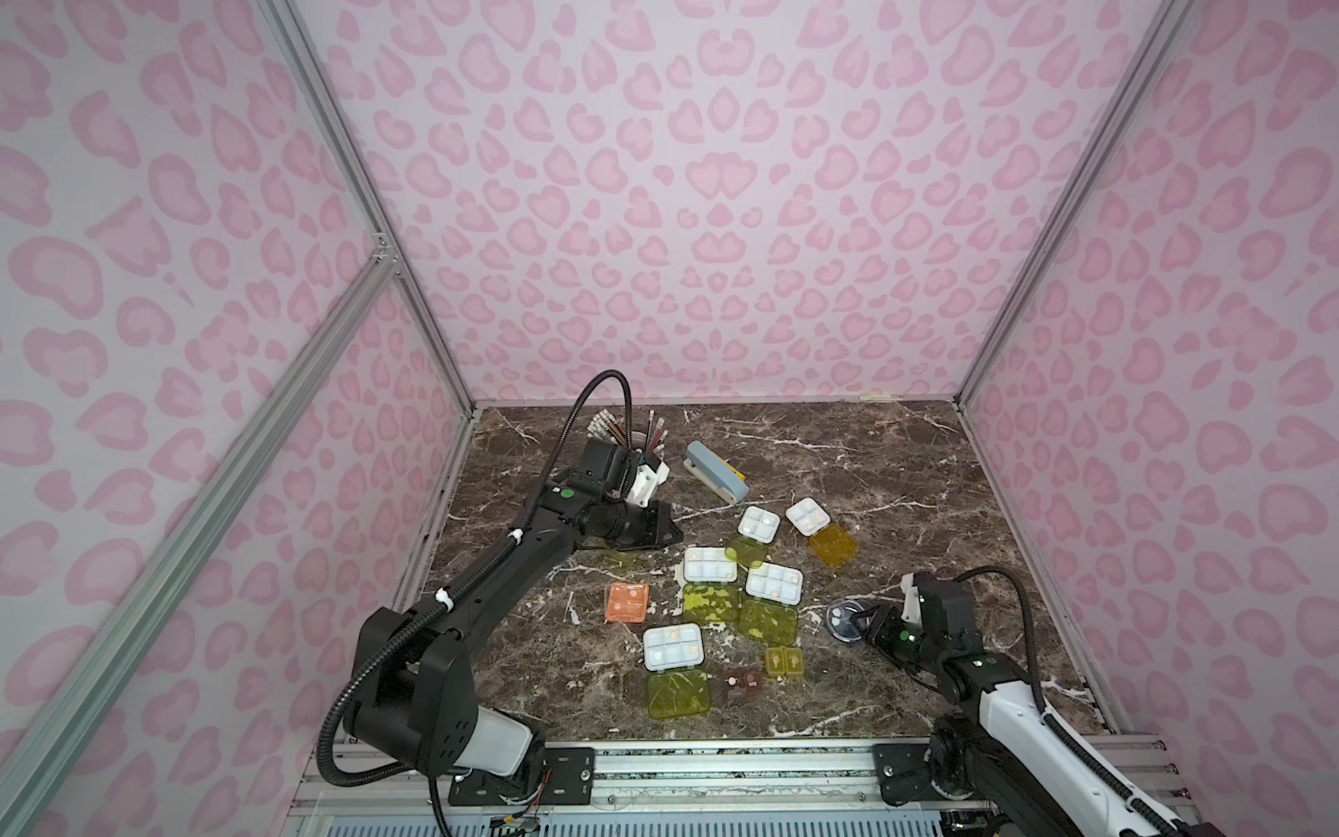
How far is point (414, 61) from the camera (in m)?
0.766
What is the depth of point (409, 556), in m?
1.039
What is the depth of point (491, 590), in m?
0.488
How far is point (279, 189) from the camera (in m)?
0.730
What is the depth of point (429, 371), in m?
1.127
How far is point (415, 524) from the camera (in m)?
1.075
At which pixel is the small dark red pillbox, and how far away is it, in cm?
(743, 679), 84.1 cm
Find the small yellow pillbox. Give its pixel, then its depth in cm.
(780, 660), 83.9 cm
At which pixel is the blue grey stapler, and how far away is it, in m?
(706, 464), 1.052 m
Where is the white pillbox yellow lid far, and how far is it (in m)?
(835, 546), 0.992 m
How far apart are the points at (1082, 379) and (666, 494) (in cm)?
78.5
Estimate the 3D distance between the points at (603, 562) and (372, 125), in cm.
81.1
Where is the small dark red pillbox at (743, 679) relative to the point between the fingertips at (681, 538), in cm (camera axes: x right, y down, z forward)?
9.9, 23.1, 1.8
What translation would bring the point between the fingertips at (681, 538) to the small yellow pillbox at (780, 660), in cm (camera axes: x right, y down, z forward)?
15.8, 19.9, 1.6
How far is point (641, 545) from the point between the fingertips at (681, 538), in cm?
10.6
